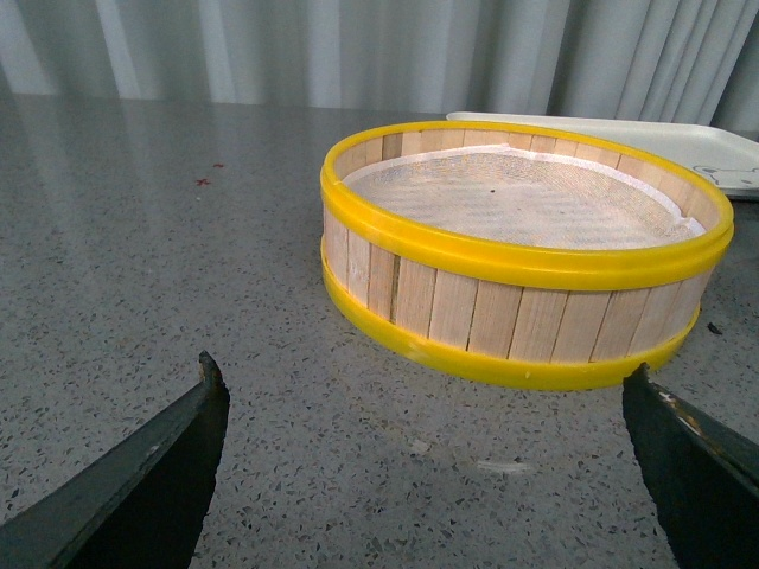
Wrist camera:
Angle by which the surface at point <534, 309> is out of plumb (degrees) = 2
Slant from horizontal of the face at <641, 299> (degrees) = 89
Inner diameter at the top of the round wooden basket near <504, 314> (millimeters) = 214
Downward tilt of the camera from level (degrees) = 31
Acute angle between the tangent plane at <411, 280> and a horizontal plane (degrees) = 87
